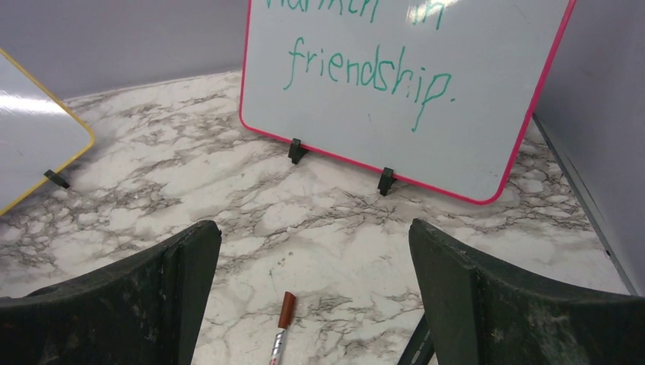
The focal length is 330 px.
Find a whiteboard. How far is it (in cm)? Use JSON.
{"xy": [399, 83], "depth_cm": 41.5}
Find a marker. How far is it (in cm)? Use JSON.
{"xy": [290, 298], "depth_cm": 39.2}
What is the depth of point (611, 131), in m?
0.39
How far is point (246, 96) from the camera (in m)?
0.55
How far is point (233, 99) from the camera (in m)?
0.65
